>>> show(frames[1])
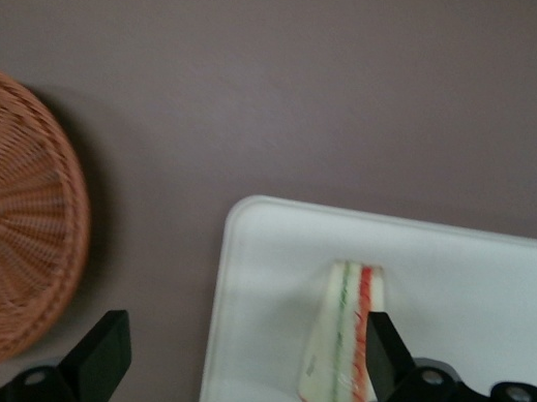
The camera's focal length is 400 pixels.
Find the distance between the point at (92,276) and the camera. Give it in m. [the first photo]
0.422m

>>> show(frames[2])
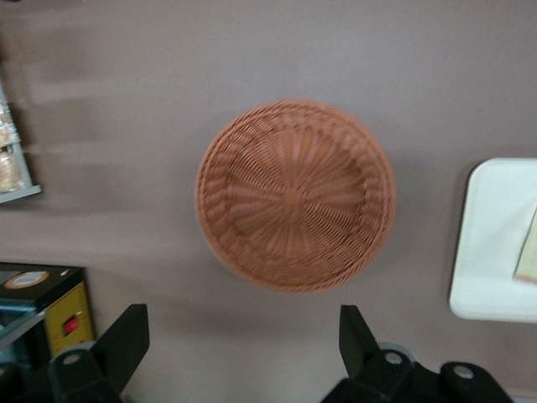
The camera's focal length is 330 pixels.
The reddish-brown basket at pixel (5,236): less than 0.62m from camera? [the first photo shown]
yep

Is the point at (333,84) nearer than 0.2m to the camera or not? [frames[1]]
nope

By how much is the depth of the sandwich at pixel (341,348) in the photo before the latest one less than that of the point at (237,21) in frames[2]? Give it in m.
0.067m

